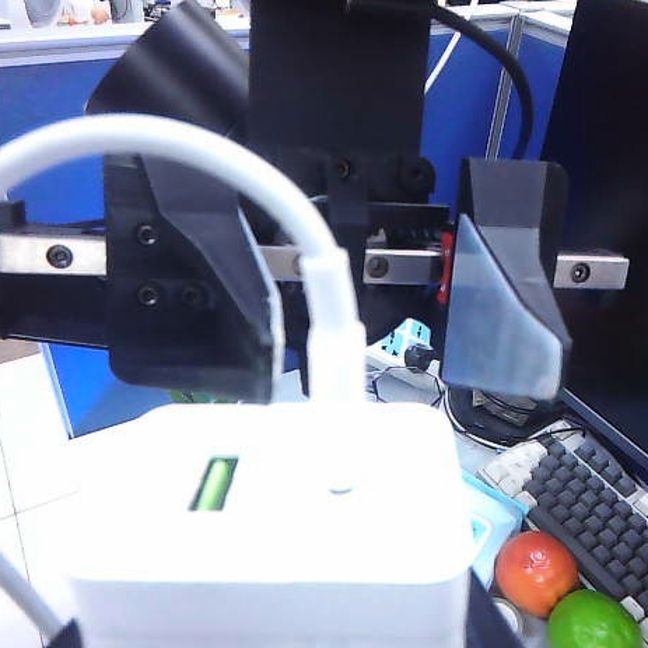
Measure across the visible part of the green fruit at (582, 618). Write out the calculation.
Real span ~ 7.0 cm
Endpoints: (550, 618), (631, 618)
Apparent span = 631 - 550 = 81 px
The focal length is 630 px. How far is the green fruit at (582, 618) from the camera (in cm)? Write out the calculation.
Distance = focal length * real span / apparent span = 630 * 7.0 / 81 = 54.4 cm
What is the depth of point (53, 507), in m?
1.664
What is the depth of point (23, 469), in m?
1.753
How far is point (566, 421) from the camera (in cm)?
79.2
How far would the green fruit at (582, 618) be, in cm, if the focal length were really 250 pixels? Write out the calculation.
Distance = focal length * real span / apparent span = 250 * 7.0 / 81 = 21.6 cm
